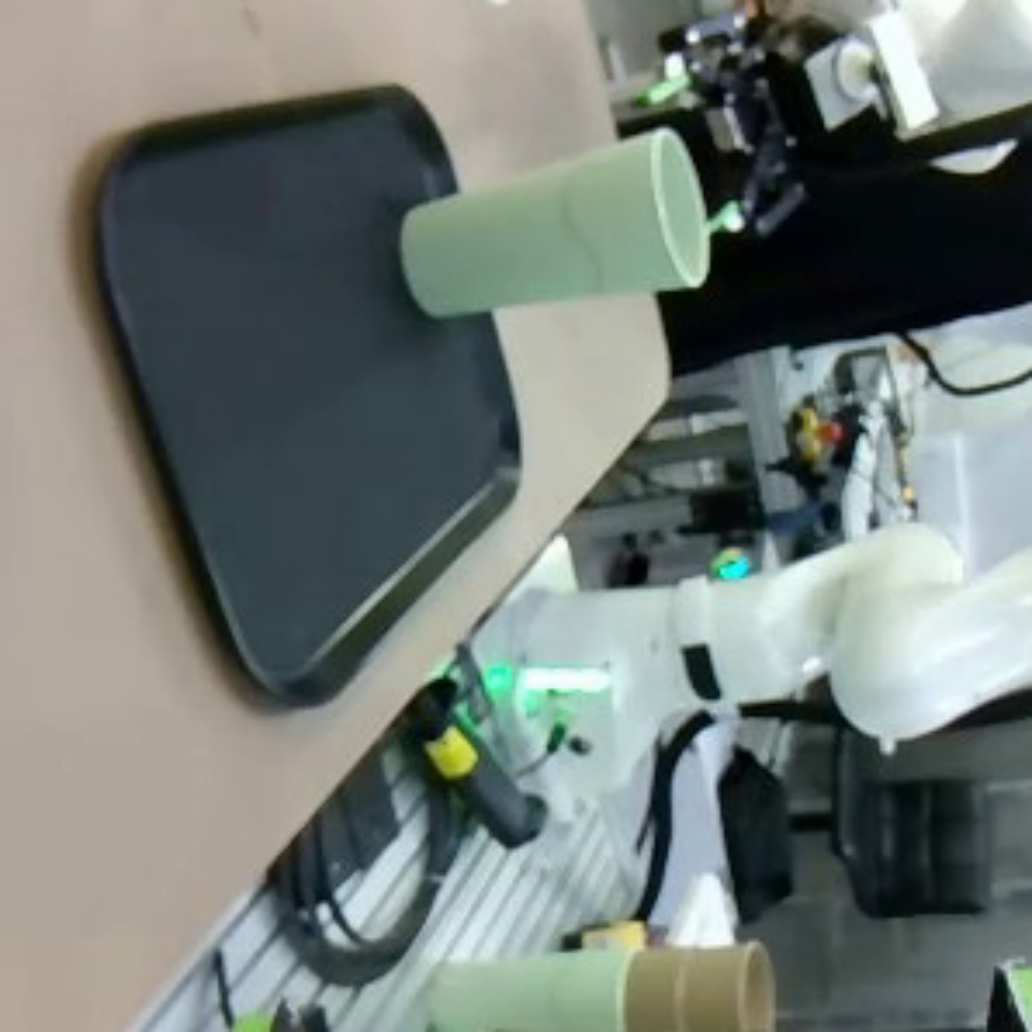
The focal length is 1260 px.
**Can the hand, opened 10 centimetres, get around the pale green cup located at (607, 223)? Write 1 for yes and 0 for no.**
1

**Find the distance between the black tray and the camera. [centimeters]**
61.3 centimetres

**How much does the pale green cup located at (607, 223) measure along its longest side? [centimeters]**
16.7 centimetres

**Estimate the true distance between the pale green cup located at (607, 223) and the black tray located at (330, 427). [centimeters]**
17.9 centimetres

